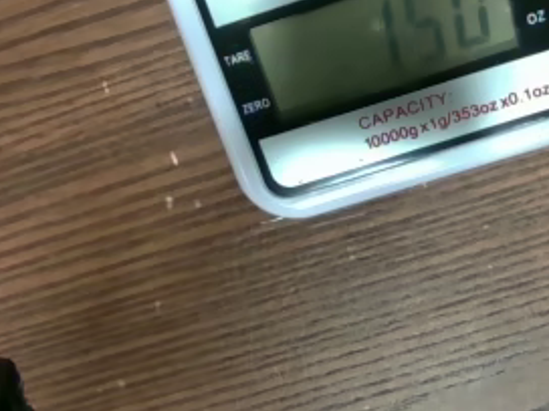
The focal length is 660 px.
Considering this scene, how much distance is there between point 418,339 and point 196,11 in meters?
0.095

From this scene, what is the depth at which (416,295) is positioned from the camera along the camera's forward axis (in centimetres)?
16.2

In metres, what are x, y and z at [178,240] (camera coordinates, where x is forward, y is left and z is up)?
(0.166, 0.023, -0.008)

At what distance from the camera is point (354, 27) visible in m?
0.129

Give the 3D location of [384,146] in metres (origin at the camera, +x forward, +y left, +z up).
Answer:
(0.138, -0.024, 0.013)

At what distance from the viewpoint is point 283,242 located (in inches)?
6.40

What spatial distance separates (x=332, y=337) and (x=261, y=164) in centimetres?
5.2

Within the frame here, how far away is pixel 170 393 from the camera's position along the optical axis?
17.7 cm

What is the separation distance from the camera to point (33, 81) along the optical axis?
160mm

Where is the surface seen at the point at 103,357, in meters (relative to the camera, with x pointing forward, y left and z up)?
(0.177, 0.043, -0.039)

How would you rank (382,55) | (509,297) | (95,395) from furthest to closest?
1. (95,395)
2. (509,297)
3. (382,55)

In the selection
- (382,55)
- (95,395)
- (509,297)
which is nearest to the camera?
(382,55)

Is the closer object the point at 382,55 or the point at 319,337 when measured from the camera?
the point at 382,55

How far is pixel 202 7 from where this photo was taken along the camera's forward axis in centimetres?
13.1

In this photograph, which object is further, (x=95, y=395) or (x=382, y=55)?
(x=95, y=395)

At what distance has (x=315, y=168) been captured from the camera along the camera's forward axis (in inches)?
5.55

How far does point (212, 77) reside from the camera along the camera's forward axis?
0.136 meters

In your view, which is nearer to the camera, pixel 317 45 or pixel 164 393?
pixel 317 45

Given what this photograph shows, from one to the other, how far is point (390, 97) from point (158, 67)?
0.056 meters

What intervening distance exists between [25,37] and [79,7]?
15mm

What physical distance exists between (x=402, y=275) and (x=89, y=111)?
85 mm

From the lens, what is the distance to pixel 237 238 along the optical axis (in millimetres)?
164

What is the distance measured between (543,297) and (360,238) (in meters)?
0.048
